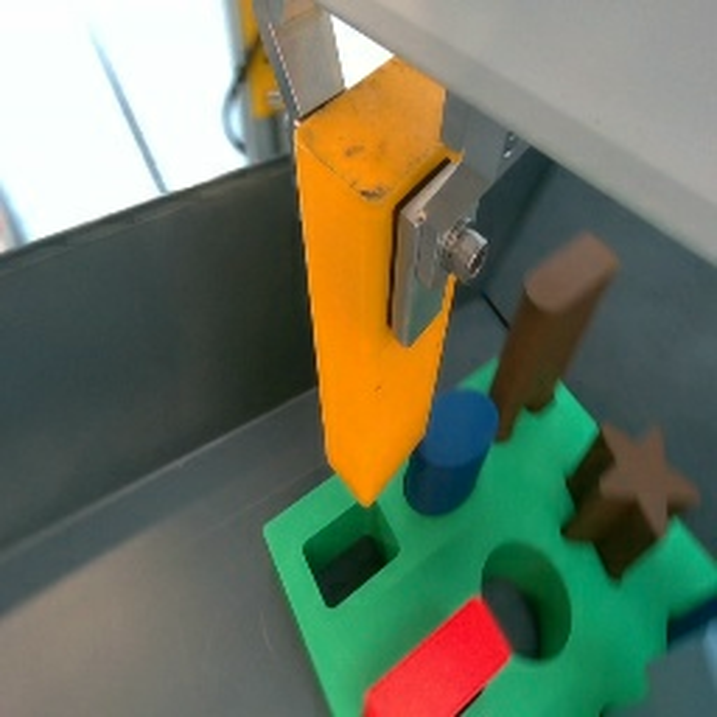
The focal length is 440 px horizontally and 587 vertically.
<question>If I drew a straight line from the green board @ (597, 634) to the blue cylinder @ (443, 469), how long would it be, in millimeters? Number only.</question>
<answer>114</answer>
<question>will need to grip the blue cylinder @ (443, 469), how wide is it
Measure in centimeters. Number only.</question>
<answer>3.4</answer>
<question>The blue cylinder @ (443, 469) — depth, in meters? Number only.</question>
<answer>0.240</answer>
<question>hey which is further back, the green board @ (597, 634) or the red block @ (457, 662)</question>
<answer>green board</answer>
